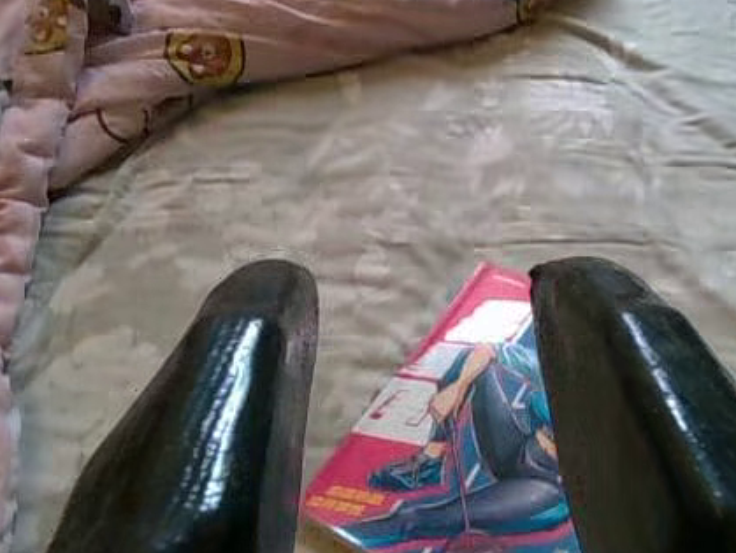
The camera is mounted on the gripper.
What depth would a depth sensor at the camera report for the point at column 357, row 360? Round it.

About 45 centimetres.

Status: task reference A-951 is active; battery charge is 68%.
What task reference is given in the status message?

A-951

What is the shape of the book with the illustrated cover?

Rectangular

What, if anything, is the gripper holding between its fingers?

The gripper does not appear to be holding anything, as its fingers are open.

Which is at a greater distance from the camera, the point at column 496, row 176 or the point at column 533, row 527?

The point at column 496, row 176.

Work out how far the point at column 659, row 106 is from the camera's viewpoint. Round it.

About 60 centimetres.

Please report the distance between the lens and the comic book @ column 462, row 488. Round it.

About 37 centimetres.

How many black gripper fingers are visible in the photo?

Two gripper fingers

